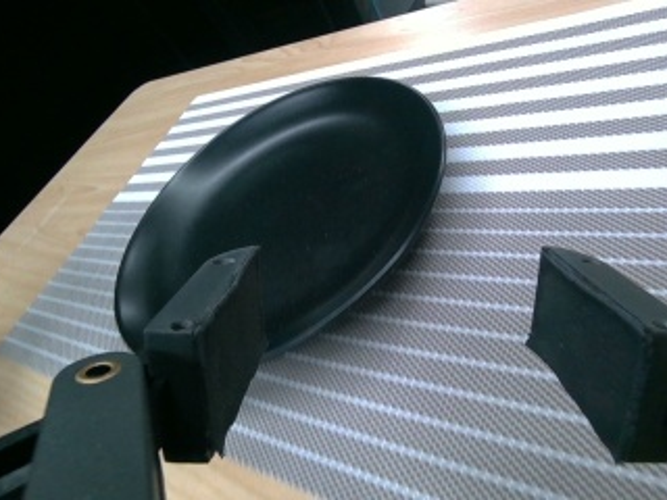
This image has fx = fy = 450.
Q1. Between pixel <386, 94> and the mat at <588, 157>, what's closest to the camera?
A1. the mat at <588, 157>

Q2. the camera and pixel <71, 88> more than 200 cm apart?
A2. no

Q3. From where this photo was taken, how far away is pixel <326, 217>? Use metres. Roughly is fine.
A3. 0.26 m

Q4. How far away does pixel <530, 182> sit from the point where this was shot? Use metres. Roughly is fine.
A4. 0.21 m

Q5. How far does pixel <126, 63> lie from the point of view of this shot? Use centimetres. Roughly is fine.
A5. 127 cm

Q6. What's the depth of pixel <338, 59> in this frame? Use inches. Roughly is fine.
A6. 15 in

